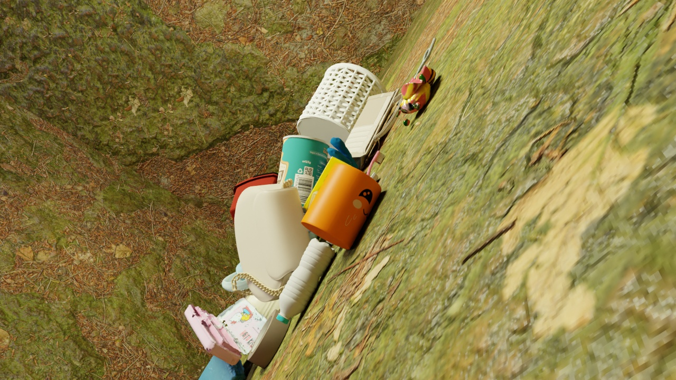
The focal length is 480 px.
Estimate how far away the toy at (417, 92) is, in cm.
75.9
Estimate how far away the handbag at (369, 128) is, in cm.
99.1
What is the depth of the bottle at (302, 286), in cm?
75.2
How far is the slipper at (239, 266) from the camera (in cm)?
111.1
